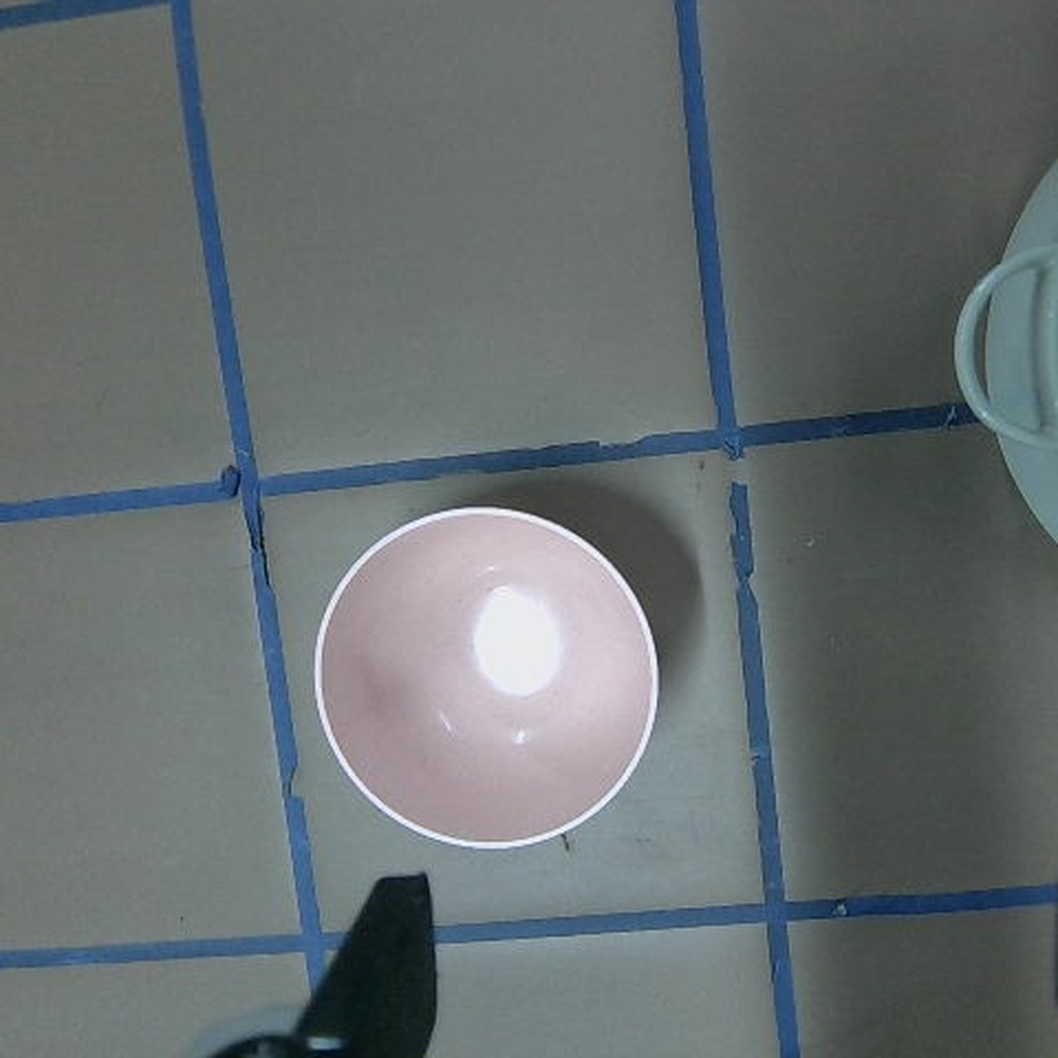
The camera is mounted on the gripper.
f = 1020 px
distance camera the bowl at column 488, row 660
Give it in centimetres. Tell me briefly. From the viewpoint of this photo, the bowl at column 488, row 660 is 50cm away.
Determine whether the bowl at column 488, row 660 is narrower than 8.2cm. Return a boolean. false
